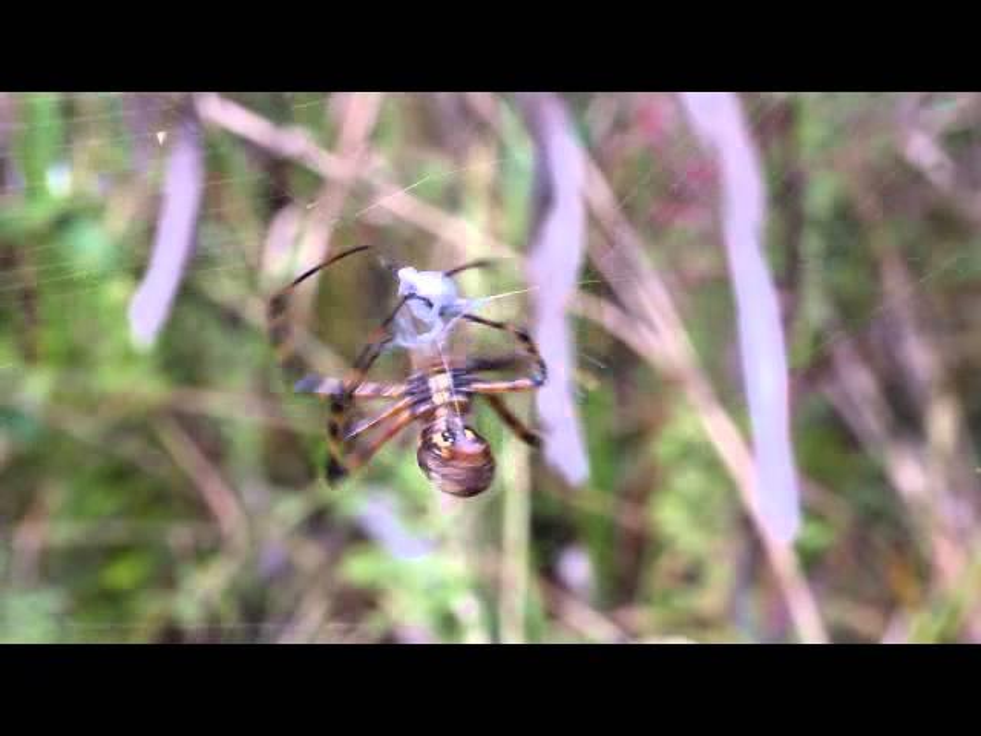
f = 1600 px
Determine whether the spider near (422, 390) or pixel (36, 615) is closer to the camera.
spider near (422, 390)

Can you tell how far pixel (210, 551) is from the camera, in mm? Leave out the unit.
393

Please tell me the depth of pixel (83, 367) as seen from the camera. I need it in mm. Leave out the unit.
387

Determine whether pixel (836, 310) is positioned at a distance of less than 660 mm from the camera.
Yes.

